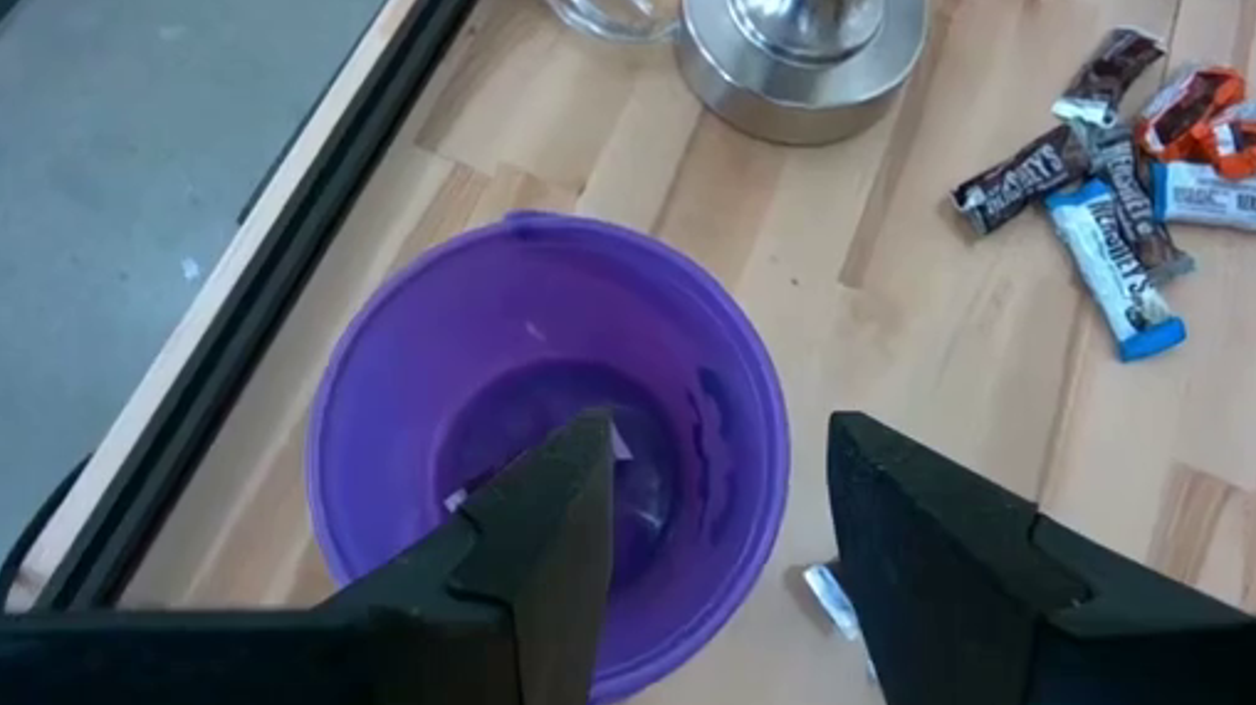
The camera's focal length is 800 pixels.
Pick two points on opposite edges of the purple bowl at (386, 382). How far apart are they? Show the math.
Real size ~ 14.8 cm
Opposite edges: (345, 332), (770, 554)
Size in pixels = sqrt((770 - 345)**2 + (554 - 332)**2) = 479 px
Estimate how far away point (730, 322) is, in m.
0.26
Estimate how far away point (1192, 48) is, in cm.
45.3
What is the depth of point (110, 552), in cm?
31.6
